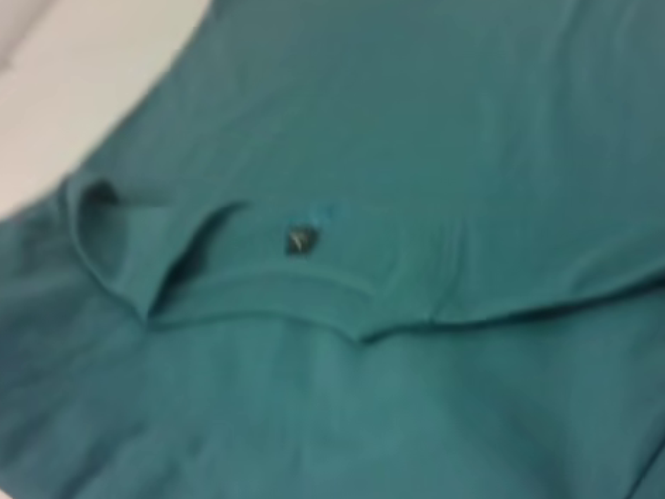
Input: please estimate depth for pixel [572, 113]
A rough figure will do.
Output: 15 inches.
Input: Which is nearer in depth, pixel [309, 226] or pixel [458, 316]?
Output: Pixel [458, 316].
Input: What's the z-distance of pixel [266, 19] from the camera? A rough figure will do.
Output: 26 inches.
Input: How far from the camera would you say pixel [610, 217] is? A rough figure will do.
Output: 13 inches.
Input: If I drew a straight line from pixel [309, 226] to pixel [572, 113], how long would it be? A rough figure will do.
Output: 6 inches.
Input: How far would I have to move to get from pixel [362, 299] to pixel [266, 19] in a straight line? A rough figure will do.
Output: 13 inches.
Input: is the camera less than 50 inches away from pixel [382, 51]
Write 1 for yes and 0 for no.
Output: 1
